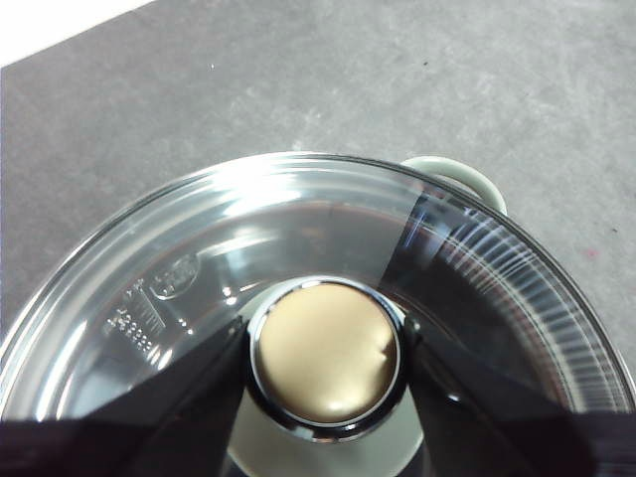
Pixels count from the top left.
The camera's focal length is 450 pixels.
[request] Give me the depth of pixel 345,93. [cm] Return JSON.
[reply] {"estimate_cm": 45.8}
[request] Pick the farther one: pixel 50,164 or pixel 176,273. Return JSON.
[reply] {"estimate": "pixel 50,164"}
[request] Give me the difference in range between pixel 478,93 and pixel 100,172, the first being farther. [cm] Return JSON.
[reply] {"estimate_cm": 7.9}
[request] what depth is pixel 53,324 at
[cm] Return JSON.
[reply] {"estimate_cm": 18.0}
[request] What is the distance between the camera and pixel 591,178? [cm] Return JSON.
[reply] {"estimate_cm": 41.5}
